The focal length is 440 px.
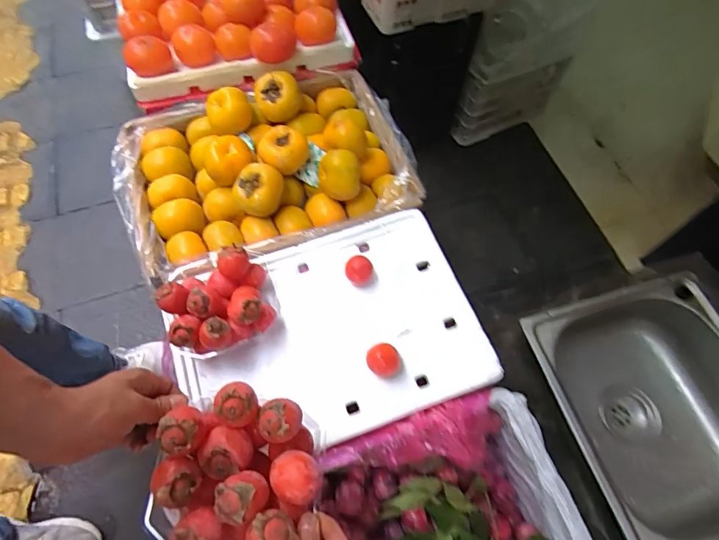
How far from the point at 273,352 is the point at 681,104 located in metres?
1.488

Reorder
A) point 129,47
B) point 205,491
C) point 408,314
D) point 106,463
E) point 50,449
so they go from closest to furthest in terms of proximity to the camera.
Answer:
point 50,449
point 205,491
point 408,314
point 129,47
point 106,463

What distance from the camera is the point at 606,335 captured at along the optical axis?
856mm

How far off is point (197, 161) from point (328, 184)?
0.818 feet

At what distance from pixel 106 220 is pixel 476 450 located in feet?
3.548

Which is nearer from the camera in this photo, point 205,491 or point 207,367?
point 205,491

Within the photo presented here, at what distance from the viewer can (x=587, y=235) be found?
1112 millimetres

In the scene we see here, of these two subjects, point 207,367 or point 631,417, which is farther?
point 631,417

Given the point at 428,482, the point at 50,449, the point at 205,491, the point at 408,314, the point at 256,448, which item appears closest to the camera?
the point at 50,449

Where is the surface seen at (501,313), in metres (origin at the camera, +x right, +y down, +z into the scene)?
(0.354, 0.107, 1.092)

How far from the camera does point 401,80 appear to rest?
1.087 metres

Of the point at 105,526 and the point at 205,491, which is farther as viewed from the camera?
the point at 105,526

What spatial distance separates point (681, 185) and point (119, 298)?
171.4cm

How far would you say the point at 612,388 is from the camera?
89.2 cm

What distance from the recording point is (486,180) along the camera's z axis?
1220 mm

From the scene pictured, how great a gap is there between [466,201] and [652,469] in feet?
2.397

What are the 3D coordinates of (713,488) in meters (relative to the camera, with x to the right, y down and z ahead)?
(0.618, 0.381, 0.767)

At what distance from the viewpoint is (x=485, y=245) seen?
1.174m

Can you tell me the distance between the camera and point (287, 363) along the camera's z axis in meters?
0.632

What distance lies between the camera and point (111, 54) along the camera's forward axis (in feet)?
4.364

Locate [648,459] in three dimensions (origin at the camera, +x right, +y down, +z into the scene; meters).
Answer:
(0.526, 0.344, 0.799)

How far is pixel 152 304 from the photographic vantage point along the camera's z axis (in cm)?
105.9

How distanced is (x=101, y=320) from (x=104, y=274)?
11.9 cm
